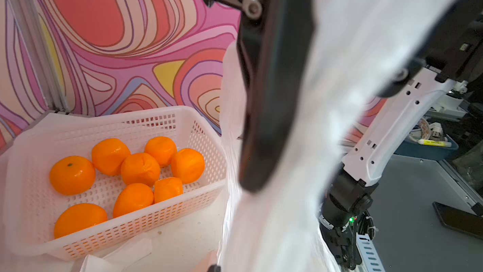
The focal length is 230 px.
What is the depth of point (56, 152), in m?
0.47
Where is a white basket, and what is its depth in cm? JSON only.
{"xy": [33, 206], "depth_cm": 35.8}
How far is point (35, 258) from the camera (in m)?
0.37
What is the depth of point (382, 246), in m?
0.50
